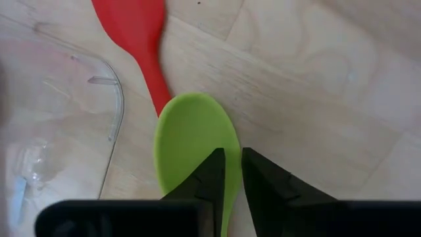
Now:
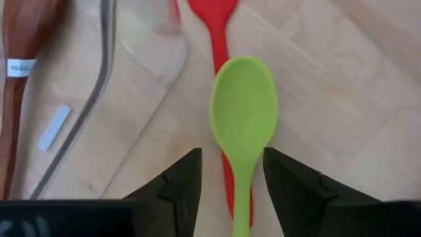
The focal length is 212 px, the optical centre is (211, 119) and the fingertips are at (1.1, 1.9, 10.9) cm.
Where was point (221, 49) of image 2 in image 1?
[158, 85]
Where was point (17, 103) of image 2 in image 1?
out of view
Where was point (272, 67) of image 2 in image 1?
[227, 93]
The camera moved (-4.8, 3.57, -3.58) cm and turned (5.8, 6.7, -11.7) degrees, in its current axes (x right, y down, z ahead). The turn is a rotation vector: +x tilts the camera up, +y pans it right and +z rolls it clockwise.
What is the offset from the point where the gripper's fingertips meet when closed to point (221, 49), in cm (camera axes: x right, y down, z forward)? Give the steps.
Same point in image 1: (158, 85)
Lens distortion: small
Without the rotation = (158, 85) rotated by (-5.8, -6.7, 11.7) degrees = (138, 93)
Parallax in x = 138 − 221 = -83 px
Pixels from centre = 138 − 211 = -73 px
Depth = (focal length × move right − pixels from centre × move ahead) / parallax = (212 × (-4.8) − (-73) × (-3.58)) / (-83) = (-1017.6 − 261.34) / (-83) = -1278.94 / (-83) = 15.4 cm
Right of the camera = (x − centre x) × depth / focal length = (221 − 211) × 15.4 / 212 = 0.7 cm
Down from the camera = (y − centre y) × depth / focal length = (49 − 119) × 15.4 / 212 = -5.1 cm
Offset = (right, down, depth) − fingertips = (0.7, -5.1, 15.4) − (1.1, 1.9, 10.9) = (-0.4, -7.0, 4.5) cm
Between the fingers? no
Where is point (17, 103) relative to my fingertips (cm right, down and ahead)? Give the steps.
Same point in image 1: out of view, so can't triangulate
Depth by eye ≈ 16.3 cm
Right of the camera ≈ -15.2 cm
Down from the camera ≈ -1.2 cm
Offset = (right, down, depth) − fingertips = (-15.2, -1.2, 16.3) − (1.1, 1.9, 10.9) = (-16.3, -3.1, 5.4) cm
Between the fingers? no
